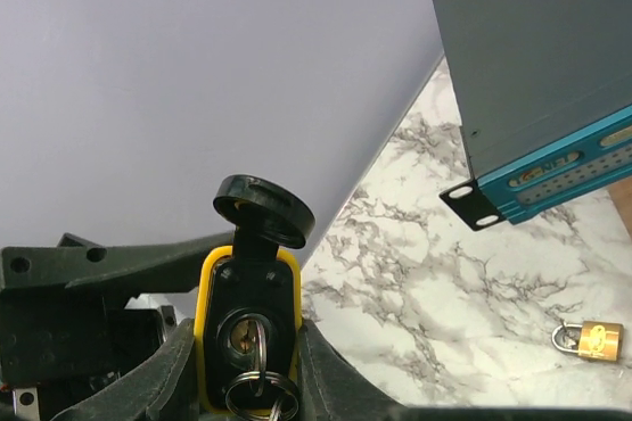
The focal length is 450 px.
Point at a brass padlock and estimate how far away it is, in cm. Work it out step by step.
Location: (598, 343)
Edges: (585, 358), (588, 321)
Span in the image = sqrt((588 - 585)^2 + (358 - 321)^2) = 37 px
Actual span ≈ 3.6 cm
Depth = focal length * actual span / span in the image = 450 * 3.6 / 37 = 43.8 cm
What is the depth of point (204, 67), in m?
0.655
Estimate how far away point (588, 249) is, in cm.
46.5
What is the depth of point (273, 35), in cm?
67.9
